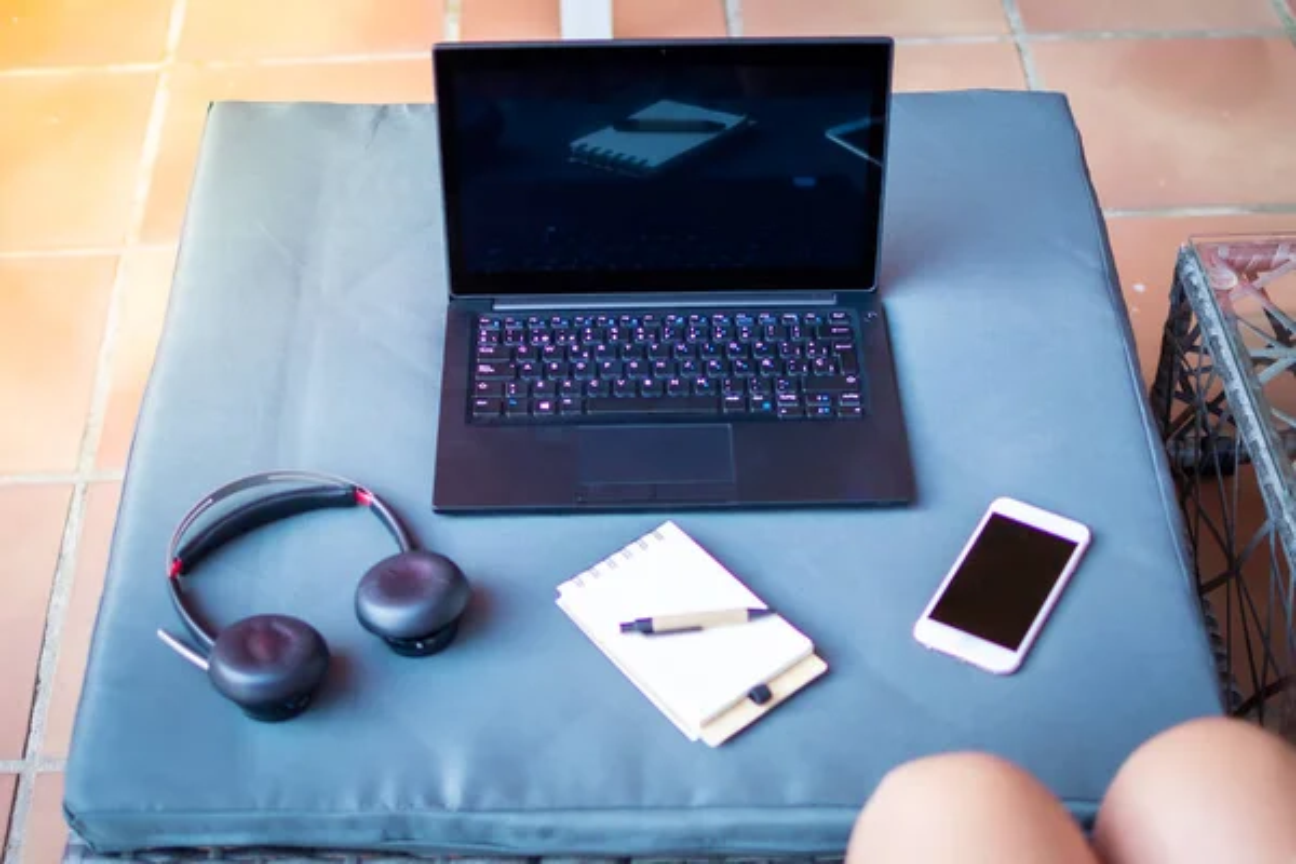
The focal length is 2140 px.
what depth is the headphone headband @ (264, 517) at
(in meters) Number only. 1.38
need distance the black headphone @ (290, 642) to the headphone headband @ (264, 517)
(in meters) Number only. 0.14
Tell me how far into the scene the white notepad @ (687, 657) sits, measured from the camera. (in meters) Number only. 1.30
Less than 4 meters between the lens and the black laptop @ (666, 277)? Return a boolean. True
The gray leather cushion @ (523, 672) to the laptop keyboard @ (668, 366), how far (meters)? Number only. 0.26
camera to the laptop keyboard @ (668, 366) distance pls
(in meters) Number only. 1.46
